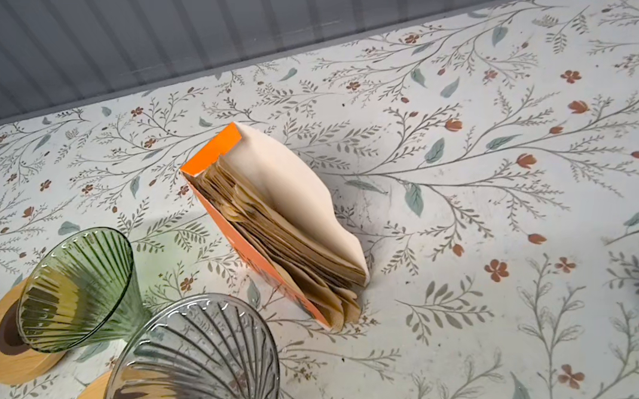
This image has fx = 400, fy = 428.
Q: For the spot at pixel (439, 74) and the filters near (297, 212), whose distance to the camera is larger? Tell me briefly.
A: The spot at pixel (439, 74) sits farther back.
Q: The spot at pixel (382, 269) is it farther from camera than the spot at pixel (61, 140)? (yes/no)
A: No.
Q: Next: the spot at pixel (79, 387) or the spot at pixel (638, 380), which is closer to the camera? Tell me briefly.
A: The spot at pixel (638, 380) is closer to the camera.
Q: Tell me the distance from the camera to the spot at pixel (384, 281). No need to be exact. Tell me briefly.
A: I'd say 32 centimetres.
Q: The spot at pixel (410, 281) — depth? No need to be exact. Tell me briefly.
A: Close to 32 centimetres.
